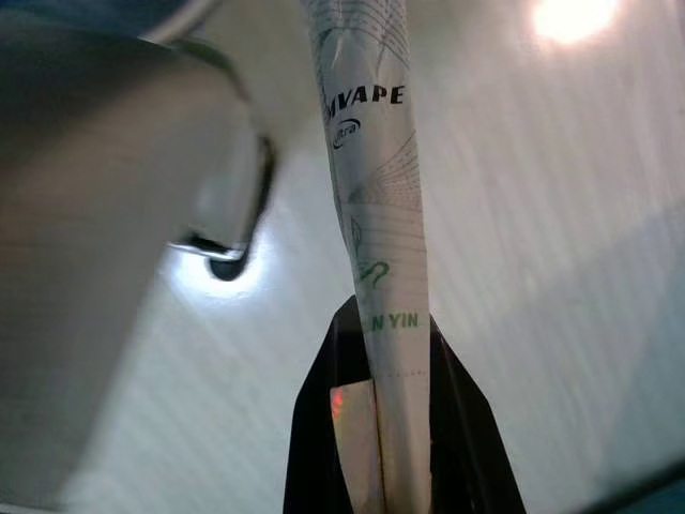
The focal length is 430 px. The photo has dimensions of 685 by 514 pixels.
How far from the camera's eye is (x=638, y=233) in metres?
0.603

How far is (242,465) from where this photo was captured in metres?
0.663

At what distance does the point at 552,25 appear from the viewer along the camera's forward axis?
528 mm

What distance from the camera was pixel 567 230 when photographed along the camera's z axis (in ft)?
1.948

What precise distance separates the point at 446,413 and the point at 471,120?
54.0cm

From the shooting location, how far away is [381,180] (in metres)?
0.070

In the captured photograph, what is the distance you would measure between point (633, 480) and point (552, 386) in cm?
32.9

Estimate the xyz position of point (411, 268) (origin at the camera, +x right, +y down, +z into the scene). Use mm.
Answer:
(11, 3, 68)

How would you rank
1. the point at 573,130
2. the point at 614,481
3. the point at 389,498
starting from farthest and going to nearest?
the point at 614,481, the point at 573,130, the point at 389,498

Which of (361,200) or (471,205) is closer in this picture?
(361,200)

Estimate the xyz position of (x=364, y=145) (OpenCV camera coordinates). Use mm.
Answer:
(4, -17, 71)

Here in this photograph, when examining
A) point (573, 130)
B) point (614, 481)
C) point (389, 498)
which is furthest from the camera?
point (614, 481)

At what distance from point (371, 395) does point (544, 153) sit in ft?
1.915

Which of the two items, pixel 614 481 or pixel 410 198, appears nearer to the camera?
pixel 410 198

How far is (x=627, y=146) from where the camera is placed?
57.4 cm

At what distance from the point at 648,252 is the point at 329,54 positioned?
0.692 metres

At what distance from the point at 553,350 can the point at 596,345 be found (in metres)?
0.069

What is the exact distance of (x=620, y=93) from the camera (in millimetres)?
557

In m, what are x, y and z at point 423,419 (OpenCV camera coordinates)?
(0.012, 0.025, 0.065)

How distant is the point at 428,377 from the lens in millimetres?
67

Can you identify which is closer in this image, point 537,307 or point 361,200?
point 361,200

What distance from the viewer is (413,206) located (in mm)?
73

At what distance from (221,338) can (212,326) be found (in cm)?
2.2
